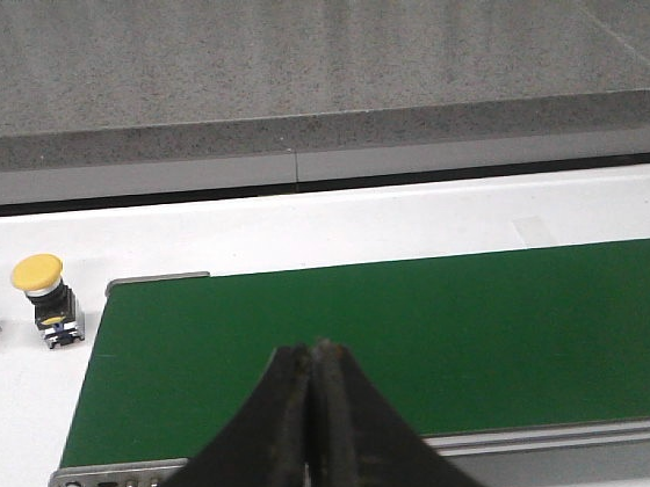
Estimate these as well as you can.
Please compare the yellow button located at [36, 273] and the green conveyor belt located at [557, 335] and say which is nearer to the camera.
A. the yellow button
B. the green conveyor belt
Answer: B.
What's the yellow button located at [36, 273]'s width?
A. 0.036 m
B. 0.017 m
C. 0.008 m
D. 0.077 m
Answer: A.
